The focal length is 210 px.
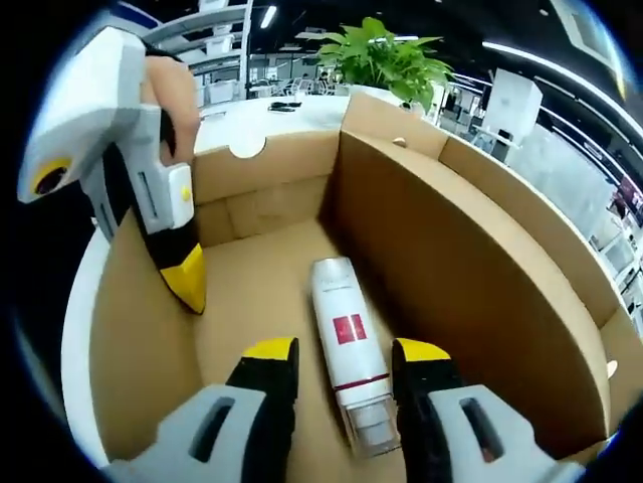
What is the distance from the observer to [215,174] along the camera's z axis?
0.131 metres

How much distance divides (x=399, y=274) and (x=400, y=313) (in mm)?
31

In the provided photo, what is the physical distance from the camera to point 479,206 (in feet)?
0.358

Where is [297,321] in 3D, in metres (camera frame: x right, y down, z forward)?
(-0.026, 0.052, 0.136)

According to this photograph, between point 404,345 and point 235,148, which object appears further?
point 235,148

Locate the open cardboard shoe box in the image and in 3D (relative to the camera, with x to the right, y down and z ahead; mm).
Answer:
(452, 252), at (58, 4, 95)

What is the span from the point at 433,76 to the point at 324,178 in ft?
1.617

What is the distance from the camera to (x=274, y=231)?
0.641 ft

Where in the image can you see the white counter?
(251,121)

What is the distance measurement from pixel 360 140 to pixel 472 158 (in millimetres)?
152

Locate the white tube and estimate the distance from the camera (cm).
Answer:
(349, 347), 10.0 cm

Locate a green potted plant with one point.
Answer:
[387,55]

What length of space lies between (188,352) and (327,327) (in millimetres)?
93

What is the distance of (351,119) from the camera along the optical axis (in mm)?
155

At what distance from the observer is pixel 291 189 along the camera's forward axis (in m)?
0.170

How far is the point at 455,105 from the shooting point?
3.918 m

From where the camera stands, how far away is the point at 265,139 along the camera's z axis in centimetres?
13.4

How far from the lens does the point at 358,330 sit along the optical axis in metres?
0.106

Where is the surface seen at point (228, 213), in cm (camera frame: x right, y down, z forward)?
(-8.9, -2.6, 15.9)

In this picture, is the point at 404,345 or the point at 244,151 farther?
the point at 244,151

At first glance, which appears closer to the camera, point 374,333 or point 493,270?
point 493,270
